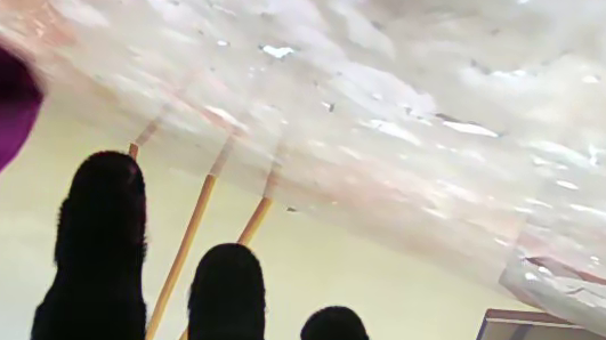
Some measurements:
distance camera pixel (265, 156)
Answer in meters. Its depth is about 0.442 m.
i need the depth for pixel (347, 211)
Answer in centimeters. Estimated at 51.7 cm.
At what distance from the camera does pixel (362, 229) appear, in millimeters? Close to 578 mm.
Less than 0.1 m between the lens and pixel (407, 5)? no
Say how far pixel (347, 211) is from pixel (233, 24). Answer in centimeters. approx 30.3 cm
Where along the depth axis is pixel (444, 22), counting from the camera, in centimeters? Estimated at 17.5 cm.
